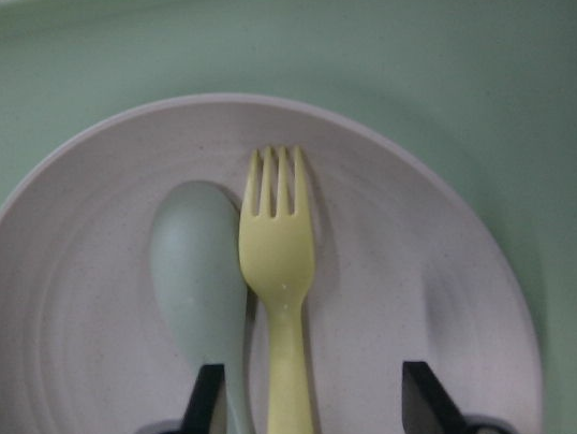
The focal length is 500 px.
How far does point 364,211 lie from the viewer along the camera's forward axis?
0.574 ft

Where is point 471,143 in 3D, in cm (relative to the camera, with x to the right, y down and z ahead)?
(6.4, -2.6, 17.5)

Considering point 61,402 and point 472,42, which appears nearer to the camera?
point 472,42

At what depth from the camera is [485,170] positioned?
0.17m

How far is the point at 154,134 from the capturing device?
0.17m

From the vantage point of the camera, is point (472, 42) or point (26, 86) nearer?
point (472, 42)

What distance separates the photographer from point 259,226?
0.561ft

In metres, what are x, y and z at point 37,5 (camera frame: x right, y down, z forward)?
(-0.097, -0.081, 0.187)

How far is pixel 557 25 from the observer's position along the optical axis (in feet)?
0.55

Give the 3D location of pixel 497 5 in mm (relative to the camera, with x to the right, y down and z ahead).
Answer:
(71, -71, 169)

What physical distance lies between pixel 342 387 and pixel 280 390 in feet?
0.08

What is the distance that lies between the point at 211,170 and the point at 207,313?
5.1 centimetres

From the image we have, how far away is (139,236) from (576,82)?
16.3cm

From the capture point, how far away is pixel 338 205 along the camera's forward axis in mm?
177

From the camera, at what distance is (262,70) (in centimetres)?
18.1

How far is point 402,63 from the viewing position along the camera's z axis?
17.5 cm

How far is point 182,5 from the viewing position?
7.14 inches

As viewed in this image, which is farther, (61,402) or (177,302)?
(61,402)

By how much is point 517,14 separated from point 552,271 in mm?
89

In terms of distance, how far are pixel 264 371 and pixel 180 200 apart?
0.07 m

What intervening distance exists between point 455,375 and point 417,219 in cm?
5.7
